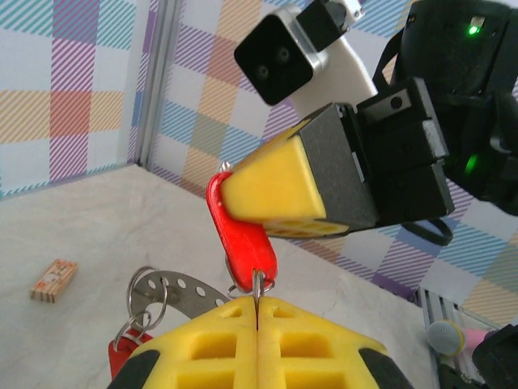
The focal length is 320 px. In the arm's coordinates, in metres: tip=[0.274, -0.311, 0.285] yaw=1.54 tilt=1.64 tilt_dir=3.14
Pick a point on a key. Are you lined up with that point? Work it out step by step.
Key: pixel (244, 233)
Going straight down, the gripper lands: below the picture
Gap right in the picture ≈ -0.007 m
Gap up in the picture ≈ 0.037 m
Picture right, in the arm's axes = (cos(yaw), sin(yaw)) = (cos(1.54), sin(1.54)) = (0.031, 1.000)
Picture up, in the arm's axes = (-sin(yaw), cos(yaw)) = (-1.000, 0.031)
Move = gap right * picture right + gap up * picture up = -0.007 * (0.031, 1.000) + 0.037 * (-1.000, 0.031) = (-0.037, -0.006) m
New position = tip + move = (0.274, -0.311) + (-0.037, -0.006) = (0.237, -0.317) m
Length of the move = sqrt((-0.037)^2 + (-0.006)^2) = 0.037 m
Lined up (within 0.02 m)? 0.037 >= 0.02, so no
